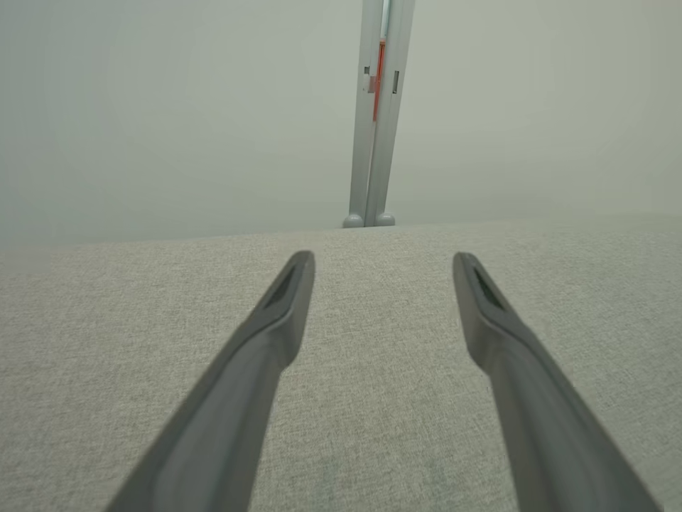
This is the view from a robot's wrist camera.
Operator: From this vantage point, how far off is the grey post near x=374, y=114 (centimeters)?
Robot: 58.1 cm from the camera.
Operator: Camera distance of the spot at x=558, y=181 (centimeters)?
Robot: About 72.5 cm from the camera.
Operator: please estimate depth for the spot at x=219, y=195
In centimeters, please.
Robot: Estimated at 60.3 cm.
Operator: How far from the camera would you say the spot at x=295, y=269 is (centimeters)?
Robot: That's 9.5 cm.
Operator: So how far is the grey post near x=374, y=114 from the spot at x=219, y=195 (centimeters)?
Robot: Around 29.8 cm.
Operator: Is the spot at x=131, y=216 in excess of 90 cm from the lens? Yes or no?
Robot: no
